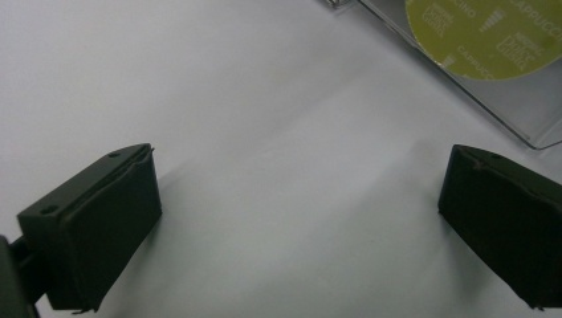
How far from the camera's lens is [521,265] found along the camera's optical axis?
62 millimetres

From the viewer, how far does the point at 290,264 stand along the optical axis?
0.298ft

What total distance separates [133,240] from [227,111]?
0.058 m

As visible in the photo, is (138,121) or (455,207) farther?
(138,121)

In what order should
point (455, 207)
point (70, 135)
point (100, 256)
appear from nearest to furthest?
point (100, 256) < point (455, 207) < point (70, 135)

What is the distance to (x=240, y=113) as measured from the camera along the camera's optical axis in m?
0.112

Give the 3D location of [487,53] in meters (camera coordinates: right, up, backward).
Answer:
(0.067, 0.035, -0.093)

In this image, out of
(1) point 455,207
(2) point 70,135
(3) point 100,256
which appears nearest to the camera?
(3) point 100,256

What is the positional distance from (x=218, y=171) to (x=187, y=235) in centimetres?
2.4

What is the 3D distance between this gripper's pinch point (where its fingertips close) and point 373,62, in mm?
57

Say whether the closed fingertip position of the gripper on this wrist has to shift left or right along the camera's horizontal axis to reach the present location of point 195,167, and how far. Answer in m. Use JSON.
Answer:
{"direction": "left", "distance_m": 0.040}

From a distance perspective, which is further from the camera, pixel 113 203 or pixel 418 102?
pixel 418 102

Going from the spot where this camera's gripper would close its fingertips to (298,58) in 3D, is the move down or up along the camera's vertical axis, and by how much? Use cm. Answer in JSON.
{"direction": "up", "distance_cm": 5.0}

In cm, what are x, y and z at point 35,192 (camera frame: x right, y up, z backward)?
(-8.5, -1.2, -9.9)

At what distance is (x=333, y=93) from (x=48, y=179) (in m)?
0.109

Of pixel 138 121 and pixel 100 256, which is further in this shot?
pixel 138 121

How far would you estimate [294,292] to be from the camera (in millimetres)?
88

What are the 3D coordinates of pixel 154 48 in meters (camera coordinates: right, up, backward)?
(-0.055, 0.048, -0.124)

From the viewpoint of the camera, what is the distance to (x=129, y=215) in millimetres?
71

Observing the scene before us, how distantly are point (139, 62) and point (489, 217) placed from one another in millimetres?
134

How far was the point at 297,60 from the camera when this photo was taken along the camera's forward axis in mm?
122

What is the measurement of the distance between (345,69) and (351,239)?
0.226ft

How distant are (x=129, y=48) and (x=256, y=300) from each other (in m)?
0.114

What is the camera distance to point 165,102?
11.3cm

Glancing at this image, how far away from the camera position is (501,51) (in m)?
0.089

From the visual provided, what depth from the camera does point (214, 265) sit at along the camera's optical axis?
0.091 meters

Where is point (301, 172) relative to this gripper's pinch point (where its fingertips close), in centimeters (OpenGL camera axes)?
(-0.2, 0.3, 1.1)
